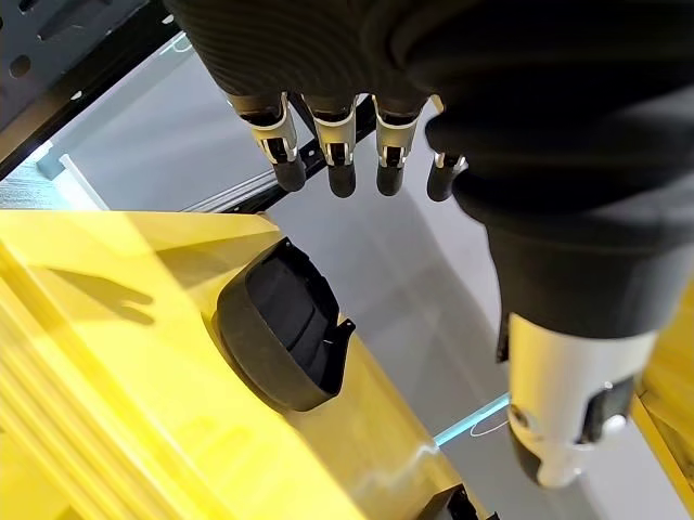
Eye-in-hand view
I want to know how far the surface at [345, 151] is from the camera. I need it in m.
The camera is separated from the surface at [345, 151] by 0.169 metres.
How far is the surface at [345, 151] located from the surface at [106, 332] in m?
Measured point to point, the surface at [345, 151] and the surface at [106, 332] are 0.180 metres apart.
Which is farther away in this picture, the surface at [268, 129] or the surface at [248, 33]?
Of the surface at [268, 129] and the surface at [248, 33], the one with the larger depth is the surface at [268, 129].
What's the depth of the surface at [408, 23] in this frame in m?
Seen from the camera, the surface at [408, 23] lies at a depth of 0.053 metres.
